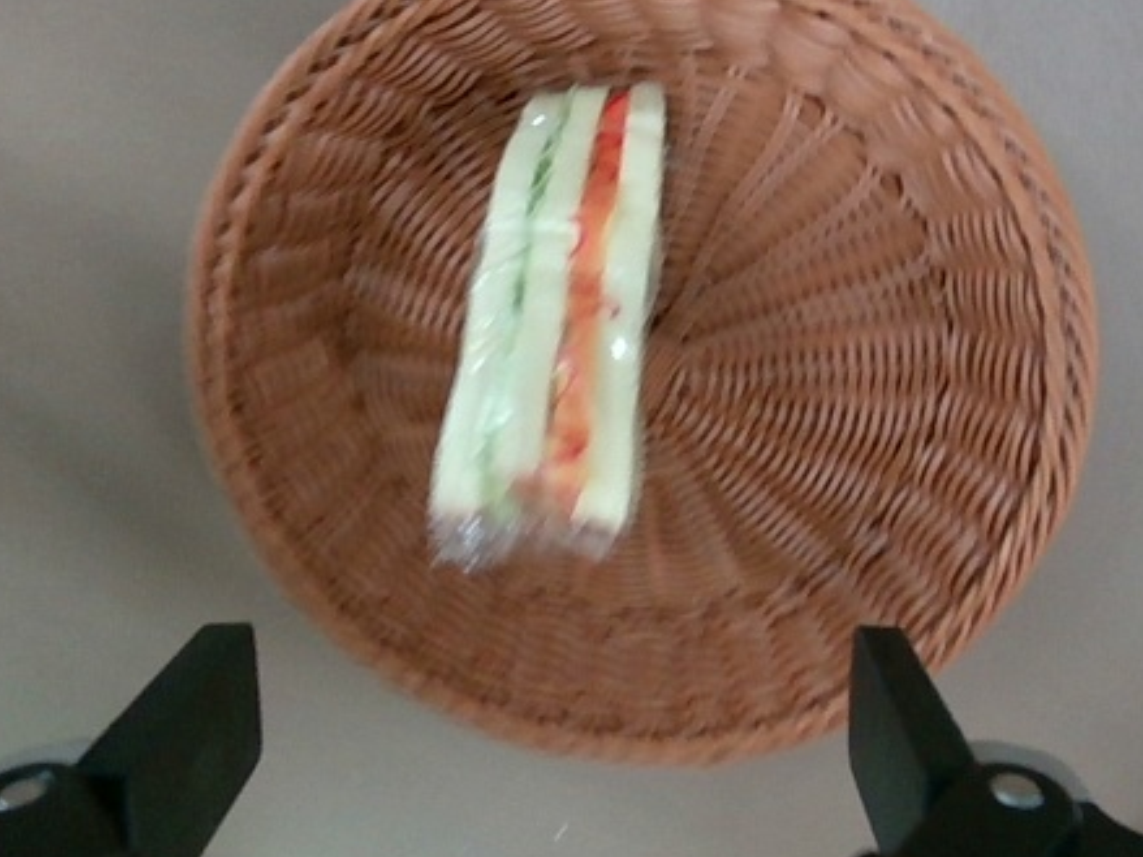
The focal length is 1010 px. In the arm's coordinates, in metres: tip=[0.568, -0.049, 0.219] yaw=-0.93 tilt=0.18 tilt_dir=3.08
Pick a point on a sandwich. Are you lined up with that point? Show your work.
Sandwich: pixel (553, 321)
Where the gripper would land: (637, 386)
Error right in the image: about -0.023 m
Error up in the image: about 0.016 m
Image right, in the arm's axes = (cos(yaw), sin(yaw)) = (cos(-0.93), sin(-0.93)) = (0.598, -0.802)
Image up, in the arm's axes = (-sin(yaw), cos(yaw)) = (0.802, 0.598)
Move = error right * image right + error up * image up = -0.023 * (0.598, -0.802) + 0.016 * (0.802, 0.598) = (-0.001, 0.028) m
New position = tip + move = (0.568, -0.049) + (-0.001, 0.028) = (0.567, -0.021) m
Distance to move = sqrt((-0.001)^2 + 0.028^2) = 0.028 m
Lined up (within 0.02 m)? 0.028 >= 0.02, so no
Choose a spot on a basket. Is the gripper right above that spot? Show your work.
Basket: pixel (891, 332)
Where the gripper would land: (637, 386)
Error right in the image: about 0.080 m
Error up in the image: about -0.012 m (as if seen from straight overhead; perspective puts the point's pixel above the landing spot)
Image right, in the arm's axes = (cos(yaw), sin(yaw)) = (cos(-0.93), sin(-0.93)) = (0.598, -0.802)
Image up, in the arm's axes = (-sin(yaw), cos(yaw)) = (0.802, 0.598)
Move = error right * image right + error up * image up = 0.080 * (0.598, -0.802) + (-0.012) * (0.802, 0.598) = (0.038, -0.071) m
New position = tip + move = (0.568, -0.049) + (0.038, -0.071) = (0.606, -0.120) m
Distance to move = sqrt(0.038^2 + (-0.071)^2) = 0.081 m
Lined up (within 0.02 m)? 0.081 >= 0.02, so no
